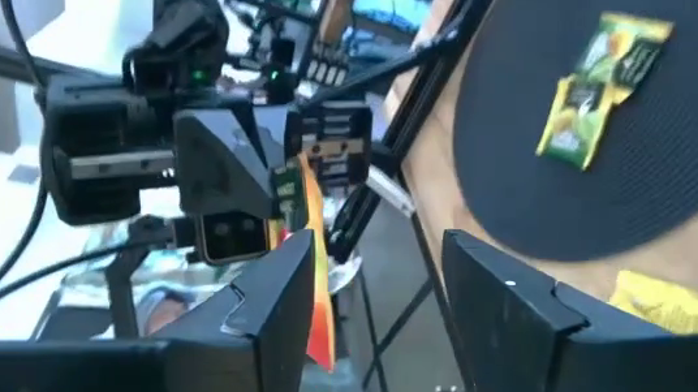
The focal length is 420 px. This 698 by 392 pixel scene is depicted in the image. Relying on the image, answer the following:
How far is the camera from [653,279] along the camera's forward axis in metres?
0.31

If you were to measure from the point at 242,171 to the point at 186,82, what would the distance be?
16.0 cm

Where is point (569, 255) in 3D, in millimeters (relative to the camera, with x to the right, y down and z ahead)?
(195, 53, 377)

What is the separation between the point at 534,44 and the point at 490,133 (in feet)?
0.36

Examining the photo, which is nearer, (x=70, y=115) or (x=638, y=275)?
(x=70, y=115)

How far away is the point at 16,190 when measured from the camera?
359.5 cm

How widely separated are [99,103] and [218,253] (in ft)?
0.37

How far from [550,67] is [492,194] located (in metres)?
0.15

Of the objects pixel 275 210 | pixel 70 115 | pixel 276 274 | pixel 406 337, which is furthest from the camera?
pixel 406 337

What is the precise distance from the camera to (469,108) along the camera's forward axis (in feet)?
1.87

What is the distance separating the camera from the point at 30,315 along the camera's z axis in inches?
107.66

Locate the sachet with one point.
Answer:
[321,310]

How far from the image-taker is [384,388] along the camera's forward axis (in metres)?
2.32

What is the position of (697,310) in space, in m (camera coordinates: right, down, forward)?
(0.226, 0.074, 0.277)

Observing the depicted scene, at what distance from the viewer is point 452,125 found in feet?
1.99

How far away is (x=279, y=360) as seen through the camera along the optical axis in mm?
71

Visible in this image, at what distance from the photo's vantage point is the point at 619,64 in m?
0.36

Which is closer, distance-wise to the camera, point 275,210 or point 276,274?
point 276,274
